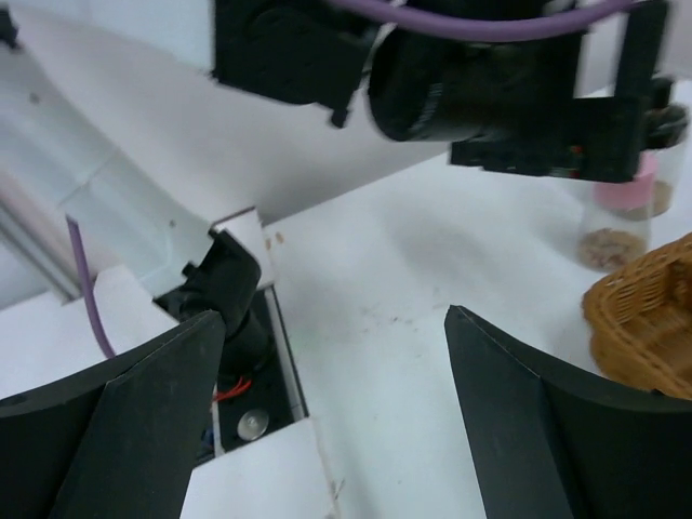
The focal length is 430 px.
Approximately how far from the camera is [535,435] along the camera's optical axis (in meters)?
0.08

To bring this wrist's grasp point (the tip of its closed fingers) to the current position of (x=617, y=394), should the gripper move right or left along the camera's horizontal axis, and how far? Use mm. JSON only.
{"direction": "right", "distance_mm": 51}

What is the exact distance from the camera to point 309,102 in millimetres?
211

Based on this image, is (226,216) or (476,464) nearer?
(476,464)

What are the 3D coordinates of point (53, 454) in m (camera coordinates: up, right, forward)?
(-0.029, -0.045, 0.064)

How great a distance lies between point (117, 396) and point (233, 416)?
355mm

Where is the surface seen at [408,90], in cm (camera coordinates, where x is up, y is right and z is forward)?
(8.4, 2.9, 20.6)

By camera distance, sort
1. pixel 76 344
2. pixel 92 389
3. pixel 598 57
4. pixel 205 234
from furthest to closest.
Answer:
pixel 598 57
pixel 76 344
pixel 205 234
pixel 92 389

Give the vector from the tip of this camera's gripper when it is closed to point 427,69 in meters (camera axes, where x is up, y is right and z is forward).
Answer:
(0.110, 0.042, 0.049)

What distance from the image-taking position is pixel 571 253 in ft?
1.48

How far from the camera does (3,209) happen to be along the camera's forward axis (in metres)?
0.54

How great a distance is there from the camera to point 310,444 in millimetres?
365

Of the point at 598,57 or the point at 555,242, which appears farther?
the point at 598,57

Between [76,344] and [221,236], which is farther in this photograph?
[76,344]

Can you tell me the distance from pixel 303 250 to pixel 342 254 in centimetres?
6.2

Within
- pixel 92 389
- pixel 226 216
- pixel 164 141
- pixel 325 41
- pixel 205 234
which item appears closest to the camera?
pixel 92 389

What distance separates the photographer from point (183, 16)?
19.8 cm

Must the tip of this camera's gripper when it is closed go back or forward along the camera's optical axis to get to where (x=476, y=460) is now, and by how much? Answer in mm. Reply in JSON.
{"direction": "back", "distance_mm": 34}

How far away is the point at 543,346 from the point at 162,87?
0.55 metres

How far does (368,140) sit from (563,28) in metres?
0.54

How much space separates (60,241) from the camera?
61.4 cm

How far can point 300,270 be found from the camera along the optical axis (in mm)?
551

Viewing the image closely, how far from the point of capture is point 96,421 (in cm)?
7.4

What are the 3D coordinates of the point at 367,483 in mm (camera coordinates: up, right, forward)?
(-174, 15, 333)

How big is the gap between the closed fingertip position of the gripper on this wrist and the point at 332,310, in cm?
33.7

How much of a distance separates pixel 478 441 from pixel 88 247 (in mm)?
692

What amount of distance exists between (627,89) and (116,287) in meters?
0.65
